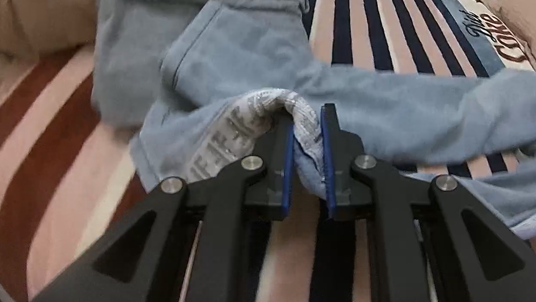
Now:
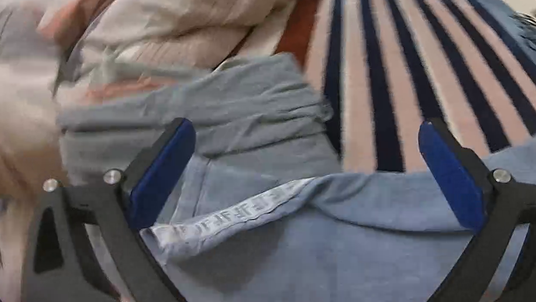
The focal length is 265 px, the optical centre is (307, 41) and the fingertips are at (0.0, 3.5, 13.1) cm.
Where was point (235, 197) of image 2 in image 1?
[233, 30]
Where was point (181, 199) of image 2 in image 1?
[192, 24]
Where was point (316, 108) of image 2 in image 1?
out of view
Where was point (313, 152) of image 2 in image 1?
[293, 24]
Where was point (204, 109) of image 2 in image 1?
out of view
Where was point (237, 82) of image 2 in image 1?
out of view
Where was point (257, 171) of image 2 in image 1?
[254, 19]
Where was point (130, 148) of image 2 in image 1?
out of view
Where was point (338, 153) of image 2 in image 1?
[307, 36]
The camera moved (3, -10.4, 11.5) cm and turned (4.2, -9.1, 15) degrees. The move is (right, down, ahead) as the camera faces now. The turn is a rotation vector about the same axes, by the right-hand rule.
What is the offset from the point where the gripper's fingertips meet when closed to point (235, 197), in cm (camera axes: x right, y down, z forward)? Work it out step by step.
Same point in image 1: (233, 30)
Lens distortion: too large to triangulate
Depth ≈ 19.9 cm
Right of the camera ≈ -6.4 cm
Down from the camera ≈ 13.8 cm
From the fingertips = (right, down, depth) − fingertips = (-6.4, 13.8, 19.9) − (0.0, 3.5, 13.1) = (-6.4, 10.3, 6.8) cm
Would the fingertips close on that exact spot? no
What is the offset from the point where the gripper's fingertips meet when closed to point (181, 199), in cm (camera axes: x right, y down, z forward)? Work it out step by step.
Same point in image 1: (192, 24)
Lens distortion: too large to triangulate
Depth ≈ 18.6 cm
Right of the camera ≈ -11.3 cm
Down from the camera ≈ 14.1 cm
From the fingertips = (right, down, depth) − fingertips = (-11.3, 14.1, 18.6) − (0.0, 3.5, 13.1) = (-11.3, 10.6, 5.5) cm
Would the fingertips close on that exact spot? no
